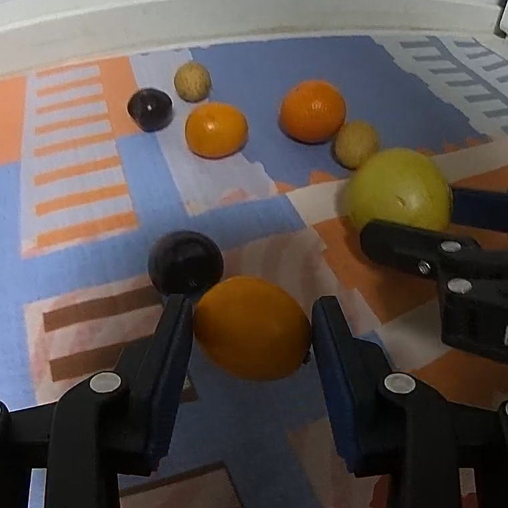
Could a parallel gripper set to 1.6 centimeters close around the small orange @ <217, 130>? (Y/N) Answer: N
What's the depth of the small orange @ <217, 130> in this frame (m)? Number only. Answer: 0.222
